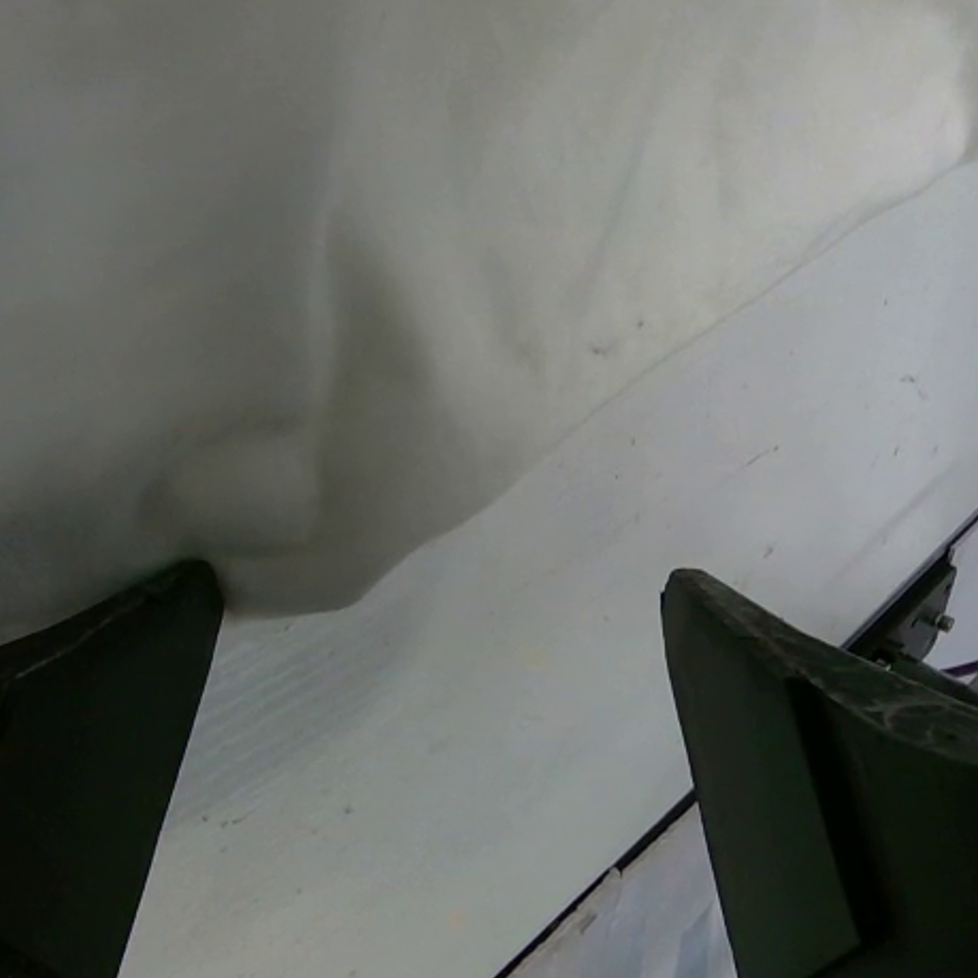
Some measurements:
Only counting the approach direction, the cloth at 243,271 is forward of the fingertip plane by 3.0cm.
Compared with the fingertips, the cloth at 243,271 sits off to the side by 3.0cm to the left.
